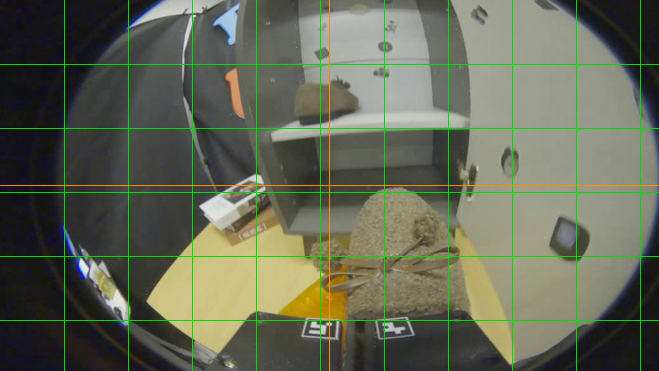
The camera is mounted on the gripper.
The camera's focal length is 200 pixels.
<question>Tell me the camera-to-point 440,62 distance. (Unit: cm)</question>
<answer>31.2</answer>
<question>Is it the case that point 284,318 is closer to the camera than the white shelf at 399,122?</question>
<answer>yes</answer>
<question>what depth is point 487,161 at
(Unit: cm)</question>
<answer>20.2</answer>
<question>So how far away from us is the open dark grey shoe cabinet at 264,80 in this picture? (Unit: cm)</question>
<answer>30.6</answer>
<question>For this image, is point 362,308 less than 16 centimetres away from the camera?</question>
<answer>yes</answer>
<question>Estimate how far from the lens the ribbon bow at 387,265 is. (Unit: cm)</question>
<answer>10.3</answer>
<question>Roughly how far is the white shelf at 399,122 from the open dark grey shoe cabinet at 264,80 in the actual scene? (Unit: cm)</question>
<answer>25.2</answer>
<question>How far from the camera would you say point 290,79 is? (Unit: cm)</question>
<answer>39.5</answer>
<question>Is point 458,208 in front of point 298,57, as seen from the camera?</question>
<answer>yes</answer>
